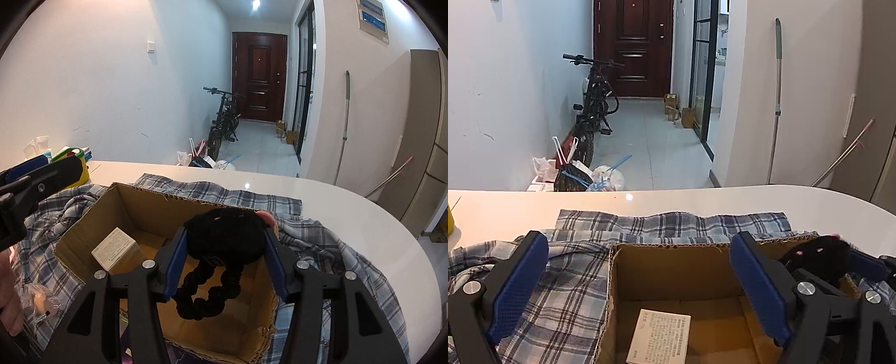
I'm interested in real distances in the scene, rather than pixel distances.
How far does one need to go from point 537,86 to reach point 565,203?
1.44m

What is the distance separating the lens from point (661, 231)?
36.9 centimetres

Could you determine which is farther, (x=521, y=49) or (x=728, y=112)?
(x=728, y=112)

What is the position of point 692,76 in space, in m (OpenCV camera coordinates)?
(0.263, -1.215, 2.850)

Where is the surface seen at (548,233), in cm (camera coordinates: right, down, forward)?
(-17.4, 7.6, 33.9)

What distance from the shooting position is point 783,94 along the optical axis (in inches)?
55.31

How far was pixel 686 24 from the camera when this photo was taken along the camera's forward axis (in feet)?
9.29

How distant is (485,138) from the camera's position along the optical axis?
90.0 cm

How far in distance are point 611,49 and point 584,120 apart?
2.24 meters

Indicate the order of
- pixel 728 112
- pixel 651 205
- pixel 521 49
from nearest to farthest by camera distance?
1. pixel 651 205
2. pixel 521 49
3. pixel 728 112

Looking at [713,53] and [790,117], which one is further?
[713,53]

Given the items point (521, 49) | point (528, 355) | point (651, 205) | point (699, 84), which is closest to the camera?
point (528, 355)

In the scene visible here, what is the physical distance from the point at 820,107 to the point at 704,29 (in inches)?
55.60

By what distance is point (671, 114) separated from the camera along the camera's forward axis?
3178 millimetres

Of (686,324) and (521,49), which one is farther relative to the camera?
(521,49)

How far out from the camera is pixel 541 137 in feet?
5.34

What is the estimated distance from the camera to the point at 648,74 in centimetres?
373.5

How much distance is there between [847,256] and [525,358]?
0.30 meters

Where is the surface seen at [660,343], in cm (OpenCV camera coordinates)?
(-0.5, 12.3, 17.2)

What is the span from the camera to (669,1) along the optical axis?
10.410 ft

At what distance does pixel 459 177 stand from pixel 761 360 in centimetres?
102.2

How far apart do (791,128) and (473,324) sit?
172.6 cm

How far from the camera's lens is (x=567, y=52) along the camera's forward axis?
2.11 metres
